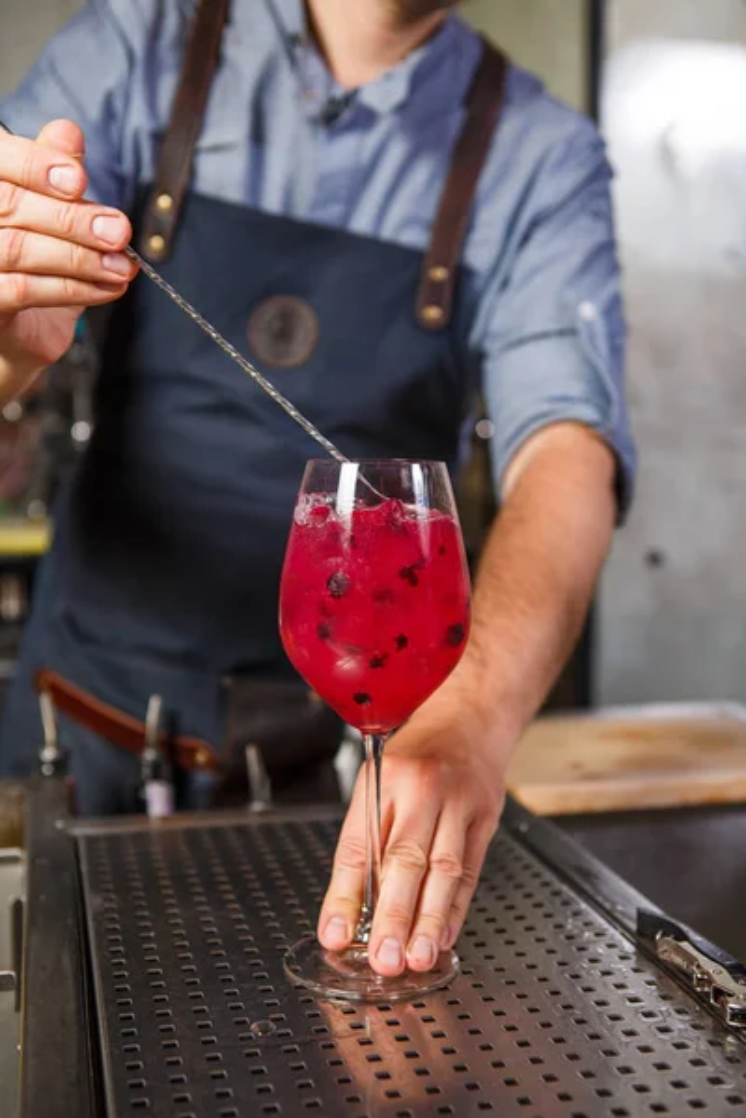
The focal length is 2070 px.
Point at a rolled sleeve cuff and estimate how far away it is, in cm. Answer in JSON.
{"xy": [562, 401], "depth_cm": 124.8}
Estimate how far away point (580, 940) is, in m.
0.945
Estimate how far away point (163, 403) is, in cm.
135.8
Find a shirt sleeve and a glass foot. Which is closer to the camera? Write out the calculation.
Shirt sleeve: at (560, 312), depth: about 128.3 cm
Glass foot: at (360, 975), depth: about 91.2 cm
Depths: 91.2 < 128.3
Closer: glass foot
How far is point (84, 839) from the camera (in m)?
1.061
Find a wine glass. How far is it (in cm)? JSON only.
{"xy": [373, 647], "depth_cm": 91.6}
